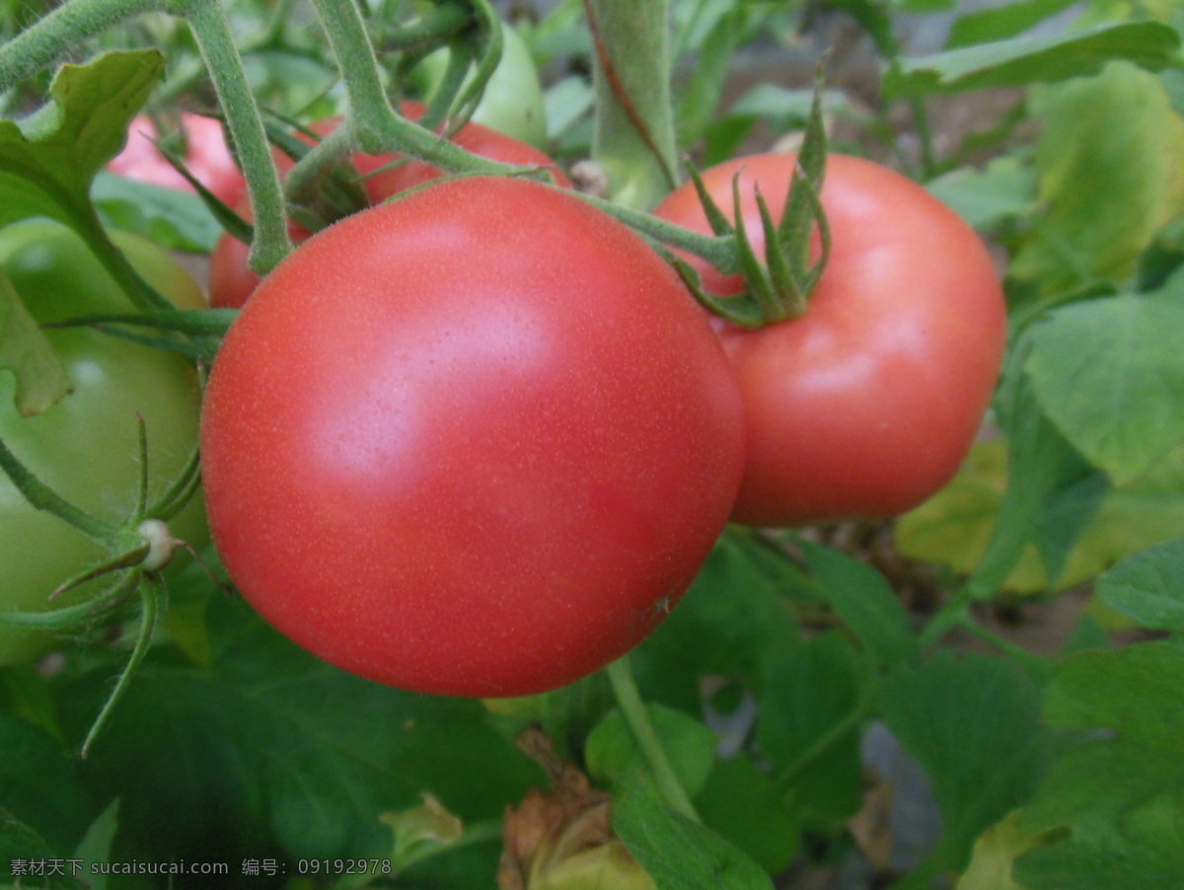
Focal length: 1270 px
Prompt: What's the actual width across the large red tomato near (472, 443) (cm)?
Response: About 7.8 centimetres.

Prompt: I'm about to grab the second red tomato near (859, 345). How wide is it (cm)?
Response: About 6.5 centimetres across.

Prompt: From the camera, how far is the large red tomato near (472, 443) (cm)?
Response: Estimated at 18.0 centimetres.

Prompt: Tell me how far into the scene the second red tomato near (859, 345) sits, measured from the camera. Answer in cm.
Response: Roughly 22.8 centimetres.

